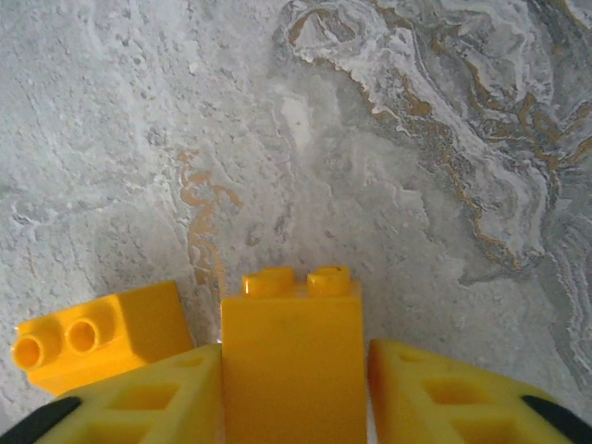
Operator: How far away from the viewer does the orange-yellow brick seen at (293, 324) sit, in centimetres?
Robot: Roughly 7.8 centimetres from the viewpoint.
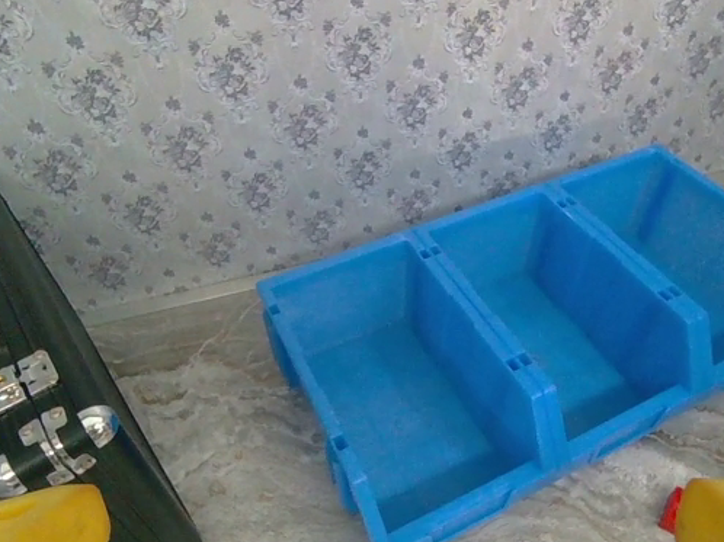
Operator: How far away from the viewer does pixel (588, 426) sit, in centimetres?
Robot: Roughly 50.0 centimetres from the viewpoint.
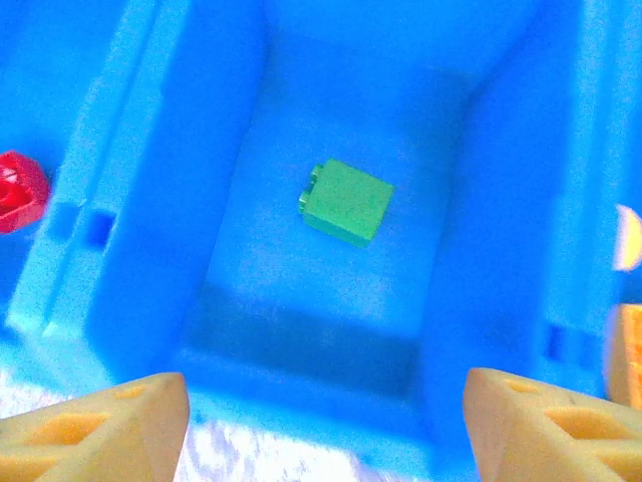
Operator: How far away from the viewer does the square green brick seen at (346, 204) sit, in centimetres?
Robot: Roughly 19.8 centimetres from the viewpoint.
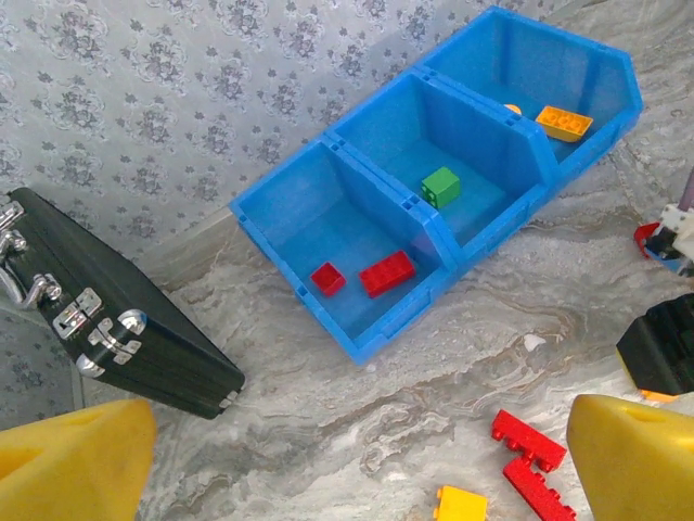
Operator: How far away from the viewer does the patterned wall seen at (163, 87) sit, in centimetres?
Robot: Roughly 53.5 centimetres from the viewpoint.
